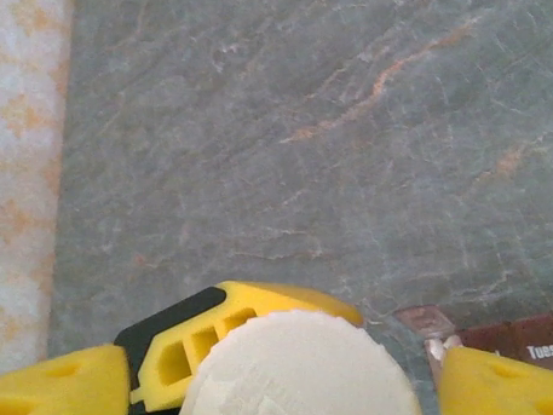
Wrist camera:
How far do you reckon the spot at x=228, y=30 is from the containers at x=533, y=341?
[A] 37.5 cm
[B] 129.7 cm
[C] 20.1 cm
[D] 69.7 cm
A
20 cm — is the containers at x=533, y=341 closer than that to the camera?
[A] Yes
[B] No
B
depth of the spot at x=408, y=122
[A] 71.8 cm
[B] 35.0 cm
B
Straight-line distance, the spot at x=421, y=26 to the spot at x=485, y=401?
[A] 32.9 cm
[B] 20.3 cm
[C] 12.6 cm
A
